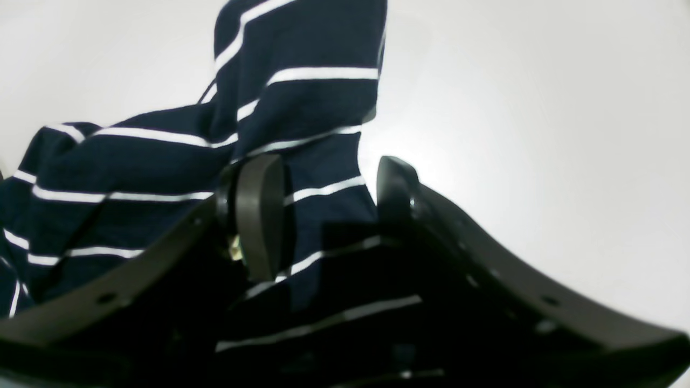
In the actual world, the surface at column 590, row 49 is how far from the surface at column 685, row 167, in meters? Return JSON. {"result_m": 0.068}
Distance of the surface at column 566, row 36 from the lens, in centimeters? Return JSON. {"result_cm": 14.0}
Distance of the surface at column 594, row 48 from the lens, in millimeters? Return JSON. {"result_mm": 138}
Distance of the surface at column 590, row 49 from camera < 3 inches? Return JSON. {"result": false}
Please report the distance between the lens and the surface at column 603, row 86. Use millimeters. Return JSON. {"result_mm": 136}
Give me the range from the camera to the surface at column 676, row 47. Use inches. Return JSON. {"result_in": 5.2}
